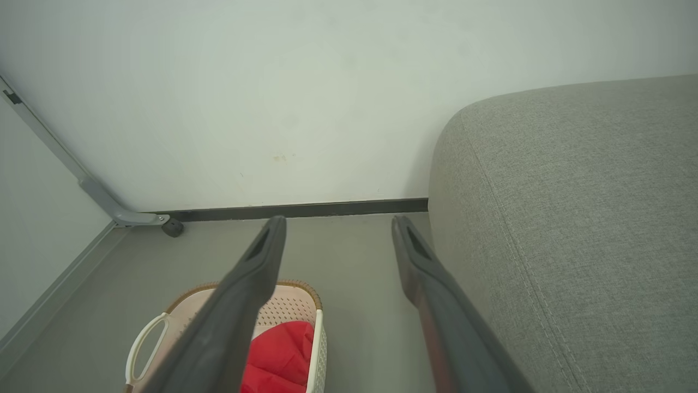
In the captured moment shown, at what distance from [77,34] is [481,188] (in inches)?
32.07

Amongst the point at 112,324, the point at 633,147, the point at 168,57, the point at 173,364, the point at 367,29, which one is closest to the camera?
the point at 173,364

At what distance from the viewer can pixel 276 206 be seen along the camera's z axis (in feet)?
2.578

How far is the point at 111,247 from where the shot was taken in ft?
2.805

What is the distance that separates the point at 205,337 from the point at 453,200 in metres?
0.354

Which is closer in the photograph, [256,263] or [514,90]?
[256,263]

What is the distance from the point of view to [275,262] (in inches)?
3.76

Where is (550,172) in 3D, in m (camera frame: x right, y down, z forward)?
(0.204, -0.044, 0.270)

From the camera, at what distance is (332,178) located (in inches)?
27.15

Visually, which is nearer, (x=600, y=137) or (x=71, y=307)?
(x=600, y=137)

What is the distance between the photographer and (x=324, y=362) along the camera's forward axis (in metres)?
0.424

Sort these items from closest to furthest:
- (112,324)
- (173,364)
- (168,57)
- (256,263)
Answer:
1. (173,364)
2. (256,263)
3. (168,57)
4. (112,324)

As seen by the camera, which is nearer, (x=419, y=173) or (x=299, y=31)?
(x=299, y=31)

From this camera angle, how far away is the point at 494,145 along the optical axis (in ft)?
1.115

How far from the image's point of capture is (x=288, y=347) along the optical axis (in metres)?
0.450

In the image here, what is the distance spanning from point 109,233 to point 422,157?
99.2 cm

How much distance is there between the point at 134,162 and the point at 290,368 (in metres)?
0.718

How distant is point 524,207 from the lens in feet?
0.855

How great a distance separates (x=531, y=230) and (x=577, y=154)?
110 millimetres

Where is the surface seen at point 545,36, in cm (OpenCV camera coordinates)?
(31.3, -28.9, 41.8)

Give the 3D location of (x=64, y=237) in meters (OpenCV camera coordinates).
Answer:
(-0.807, 0.061, 0.720)

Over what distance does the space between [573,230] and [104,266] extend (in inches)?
44.49

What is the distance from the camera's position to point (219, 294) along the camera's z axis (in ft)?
0.250
